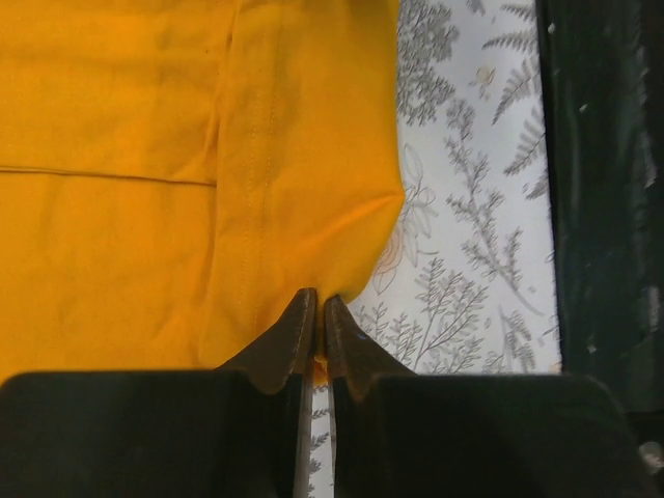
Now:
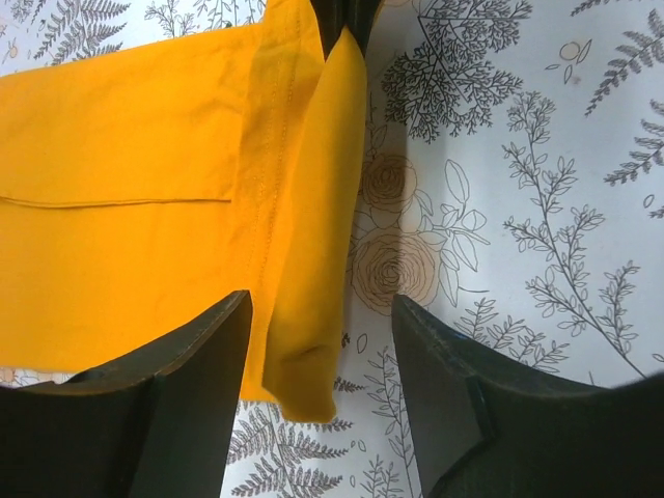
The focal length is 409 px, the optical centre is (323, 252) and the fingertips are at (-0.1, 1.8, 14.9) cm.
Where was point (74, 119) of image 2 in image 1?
out of view
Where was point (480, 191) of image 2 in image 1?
[430, 173]
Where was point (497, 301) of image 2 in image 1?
[444, 260]
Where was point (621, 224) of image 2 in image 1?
[513, 203]
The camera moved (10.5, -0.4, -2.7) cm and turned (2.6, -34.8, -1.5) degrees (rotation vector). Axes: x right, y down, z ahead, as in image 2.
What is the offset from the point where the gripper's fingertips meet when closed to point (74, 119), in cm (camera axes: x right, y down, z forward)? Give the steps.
Same point in image 1: out of view, so can't triangulate
Estimated depth ≈ 26.1 cm
Right of the camera ≈ -16.2 cm
Down from the camera ≈ -8.6 cm
From the fingertips = (right, down, depth) − fingertips = (-16.2, -8.6, 26.1) − (-0.1, 1.8, 14.9) = (-16.1, -10.4, 11.2) cm
Is that point where the fingertips would close? no
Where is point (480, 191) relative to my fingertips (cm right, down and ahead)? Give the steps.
Same point in image 1: (430, 173)
Lens distortion: small
Corrected for the turn = (430, 173) rotated by (-2.6, 34.8, 1.5) degrees = (801, 168)
Disparity in x = 801 − 480 = 321 px
Pixels from centre = 801 − 323 = 478 px
Depth = (focal length × move right − pixels from centre × move ahead) ÷ disparity = (409 × 10.5 − 478 × (-2.7)) ÷ 321 = (4294.5 − (-1290.6)) ÷ 321 = 5585.1 ÷ 321 = 17.4 cm
Right of the camera = (x − centre x) × depth ÷ focal length = (480 − 323) × 17.4 ÷ 409 = 6.7 cm
Down from the camera = (y − centre y) × depth ÷ focal length = (191 − 252) × 17.4 ÷ 409 = -2.6 cm
From the fingertips = (right, down, depth) − fingertips = (6.7, -2.6, 17.4) − (-0.1, 1.8, 14.9) = (6.8, -4.4, 2.5) cm
Is that point where the fingertips would close? no
